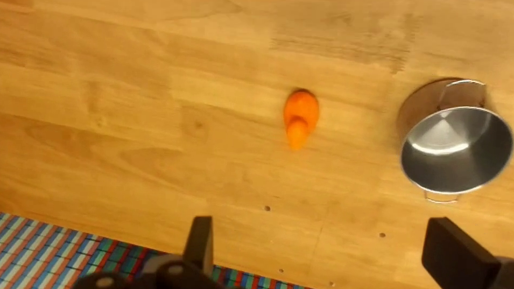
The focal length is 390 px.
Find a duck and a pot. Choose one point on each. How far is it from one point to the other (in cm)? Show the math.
Duck: pixel (302, 111), depth: about 42.0 cm
Pot: pixel (458, 149), depth: about 42.4 cm
Difference across the image: about 17.3 cm
Depth difference = 42.4 - 42.0 = 0.4 cm
Straight-line distance = sqrt(difference across the image^2 + depth difference^2) = sqrt(17.3^2 + 0.4^2) = 17.3 cm
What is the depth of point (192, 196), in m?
0.575
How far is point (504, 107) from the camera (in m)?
0.395
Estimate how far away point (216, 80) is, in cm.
44.8
